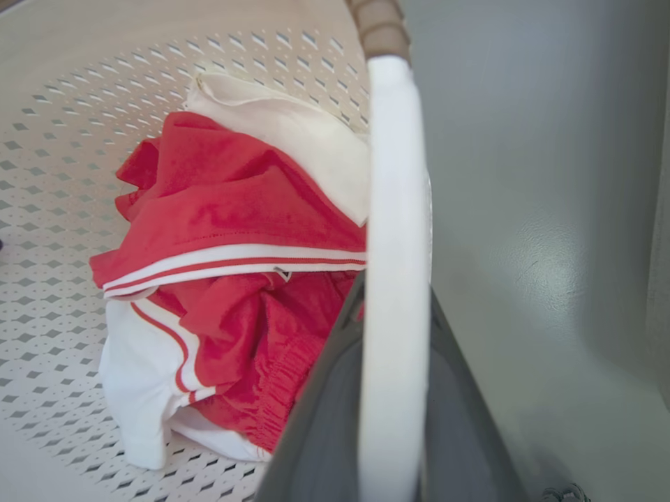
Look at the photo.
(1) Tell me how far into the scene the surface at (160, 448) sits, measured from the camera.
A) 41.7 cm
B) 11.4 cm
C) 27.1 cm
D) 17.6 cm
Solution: D
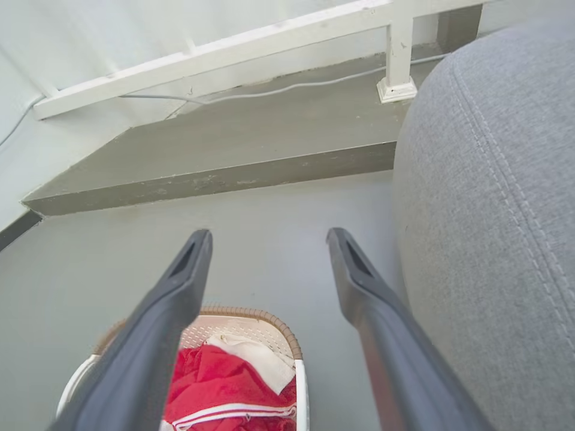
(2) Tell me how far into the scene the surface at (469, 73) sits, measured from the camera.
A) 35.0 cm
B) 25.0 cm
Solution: B
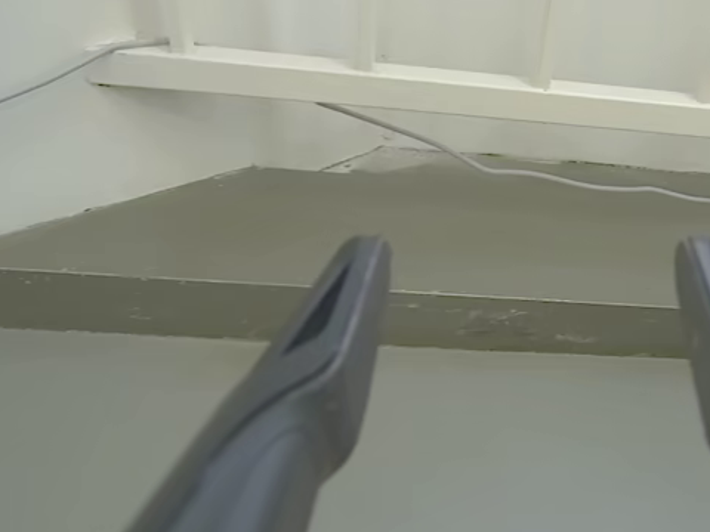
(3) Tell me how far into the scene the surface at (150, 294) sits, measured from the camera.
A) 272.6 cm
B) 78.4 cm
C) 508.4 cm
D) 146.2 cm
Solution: B
